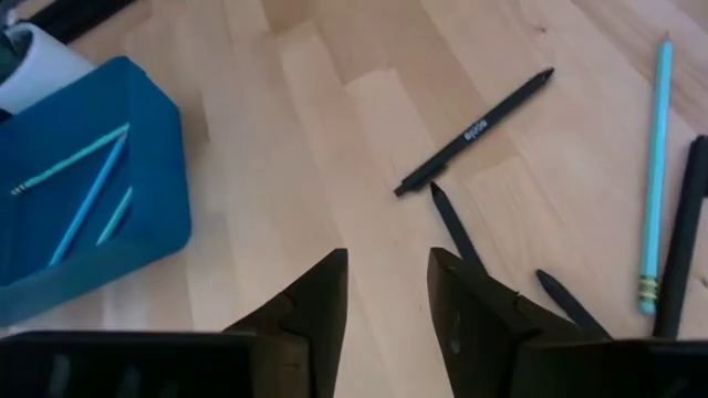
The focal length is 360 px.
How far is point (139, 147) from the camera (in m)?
0.288
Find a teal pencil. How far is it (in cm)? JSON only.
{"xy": [655, 178], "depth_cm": 21.3}
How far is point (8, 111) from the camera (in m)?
0.388
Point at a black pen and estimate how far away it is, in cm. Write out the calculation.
Position in the image: (476, 133)
Opposite edges: (396, 196), (554, 70)
Size in pixels = √((554 - 396)² + (196 - 70)²) = 202 px
Real size ≈ 14.4 cm
Distance = focal length × real size / size in pixels = 360 × 14.4 / 202 = 25.7 cm
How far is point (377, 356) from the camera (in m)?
0.235
